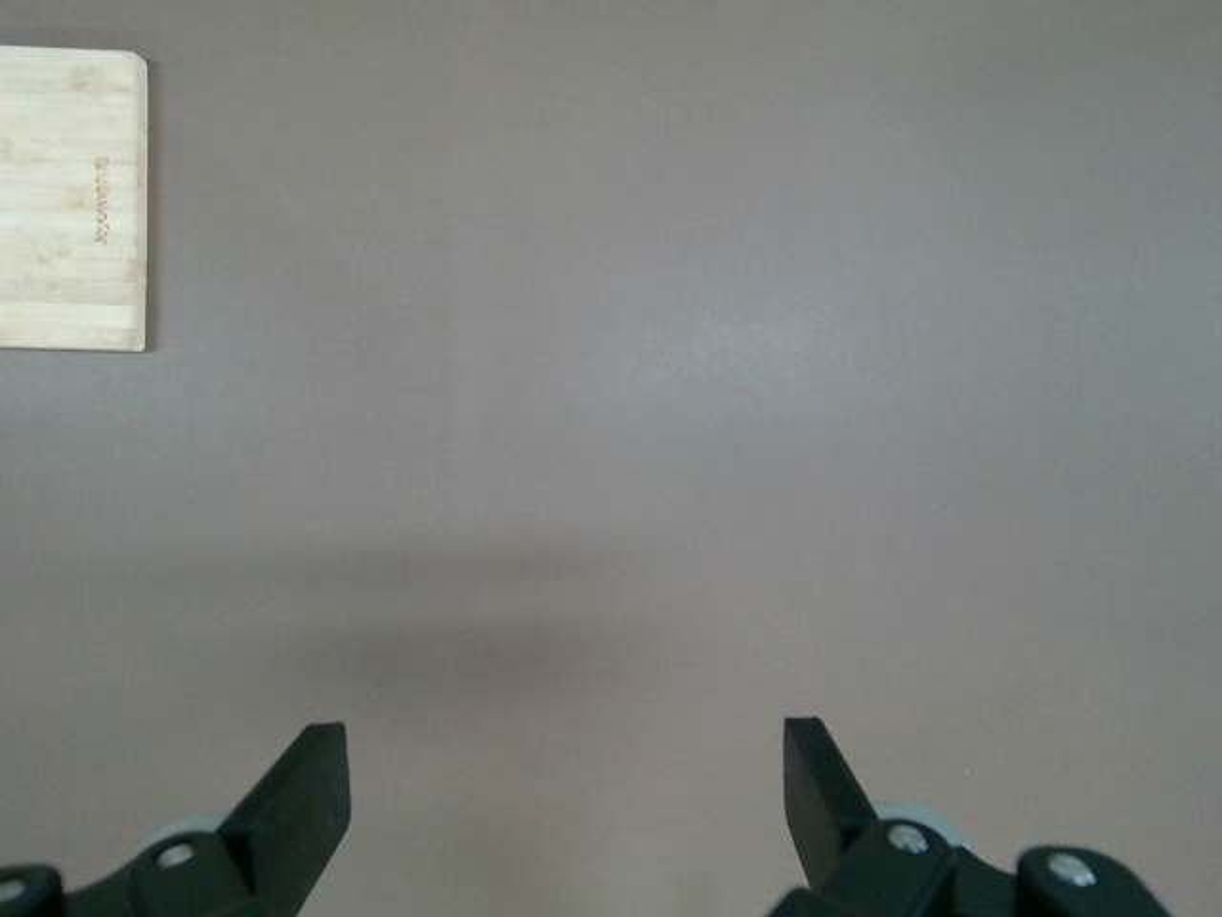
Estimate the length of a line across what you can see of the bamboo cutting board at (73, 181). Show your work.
True size ≈ 24.0 cm
Endpoints: (73, 50), (73, 348)
Size in pixels = 348 − 50 = 298 px
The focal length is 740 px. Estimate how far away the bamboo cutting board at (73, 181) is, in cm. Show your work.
Depth = focal length × true size ÷ size in pixels = 740 × 24.0 ÷ 298 = 59.6 cm
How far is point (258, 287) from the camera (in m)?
0.615
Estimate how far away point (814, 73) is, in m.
0.603
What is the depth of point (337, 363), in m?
0.617
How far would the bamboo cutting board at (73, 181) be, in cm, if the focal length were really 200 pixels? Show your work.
Depth = focal length × true size ÷ size in pixels = 200 × 24.0 ÷ 298 = 16.1 cm
